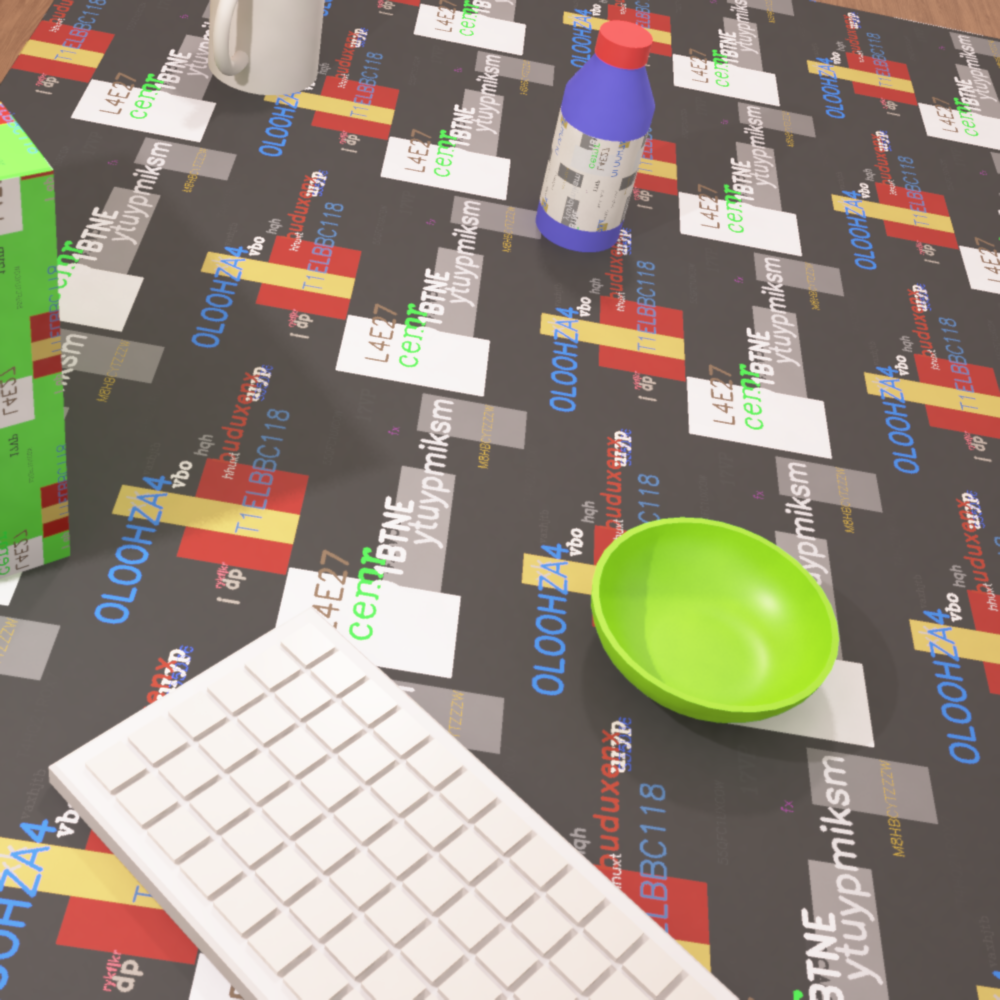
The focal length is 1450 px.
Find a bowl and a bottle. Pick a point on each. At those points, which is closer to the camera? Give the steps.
Bowl: pixel (713, 620), depth ≈ 67.0 cm
Bottle: pixel (598, 142), depth ≈ 81.9 cm
Depths: 67.0 < 81.9
Closer: bowl
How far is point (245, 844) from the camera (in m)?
0.532
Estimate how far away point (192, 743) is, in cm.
56.2
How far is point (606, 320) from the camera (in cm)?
82.7
